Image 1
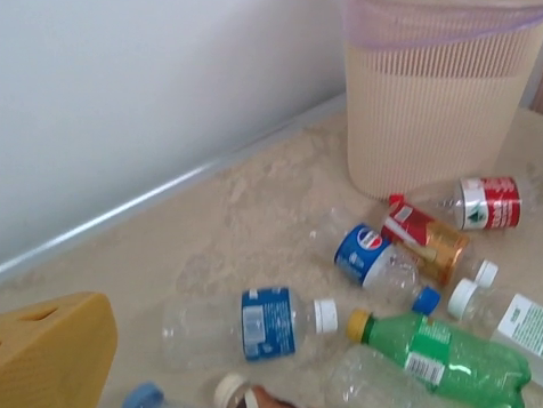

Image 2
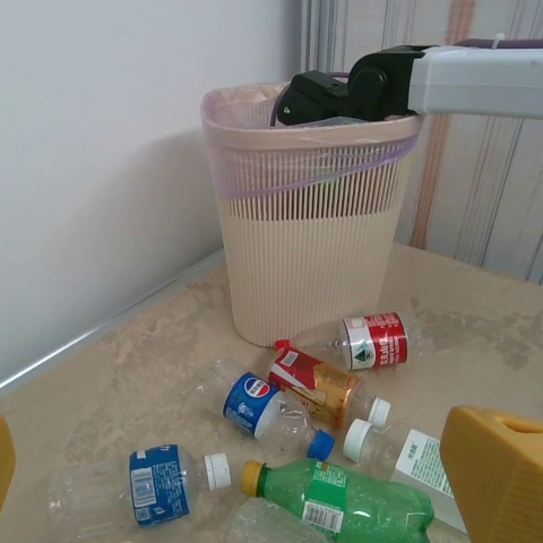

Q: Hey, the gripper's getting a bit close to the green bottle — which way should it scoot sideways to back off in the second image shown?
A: left
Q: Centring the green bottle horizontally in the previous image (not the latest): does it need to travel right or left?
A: left
